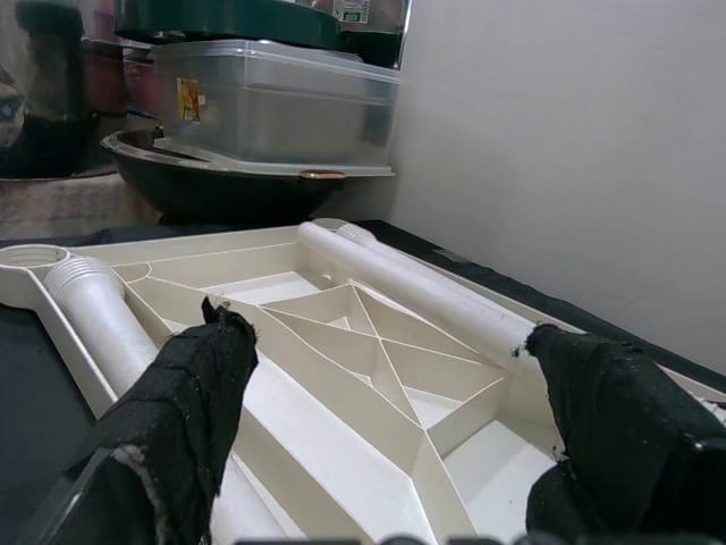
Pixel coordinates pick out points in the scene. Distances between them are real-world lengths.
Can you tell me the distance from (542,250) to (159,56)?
0.581m

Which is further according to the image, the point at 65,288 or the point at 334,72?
the point at 334,72

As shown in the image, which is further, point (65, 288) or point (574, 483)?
point (65, 288)

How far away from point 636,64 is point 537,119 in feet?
0.377

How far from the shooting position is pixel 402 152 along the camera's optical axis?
2.343 ft

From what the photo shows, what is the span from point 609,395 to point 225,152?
0.585m

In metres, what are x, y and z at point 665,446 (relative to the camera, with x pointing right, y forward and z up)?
(0.041, 0.064, -0.024)

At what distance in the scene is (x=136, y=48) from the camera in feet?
2.661

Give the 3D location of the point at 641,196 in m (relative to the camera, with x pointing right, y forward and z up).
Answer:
(0.293, 0.491, 0.081)

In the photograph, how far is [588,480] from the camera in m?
0.082

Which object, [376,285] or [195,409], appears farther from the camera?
[376,285]

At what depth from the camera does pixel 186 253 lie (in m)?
0.441

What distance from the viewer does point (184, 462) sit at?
0.230 ft

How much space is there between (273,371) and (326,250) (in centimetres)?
18.4

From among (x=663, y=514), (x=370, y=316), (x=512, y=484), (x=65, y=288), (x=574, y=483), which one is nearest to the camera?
(x=663, y=514)

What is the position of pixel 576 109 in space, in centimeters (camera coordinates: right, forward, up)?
(24.0, 52.6, 18.8)

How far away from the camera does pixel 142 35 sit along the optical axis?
23.64 inches

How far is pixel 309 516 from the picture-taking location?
8.15 inches

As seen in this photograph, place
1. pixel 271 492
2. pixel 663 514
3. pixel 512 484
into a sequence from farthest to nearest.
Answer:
1. pixel 512 484
2. pixel 271 492
3. pixel 663 514

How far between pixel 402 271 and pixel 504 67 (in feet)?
1.078

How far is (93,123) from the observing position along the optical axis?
80.4cm

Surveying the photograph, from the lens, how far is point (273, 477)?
0.736ft

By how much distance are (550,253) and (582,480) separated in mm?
524
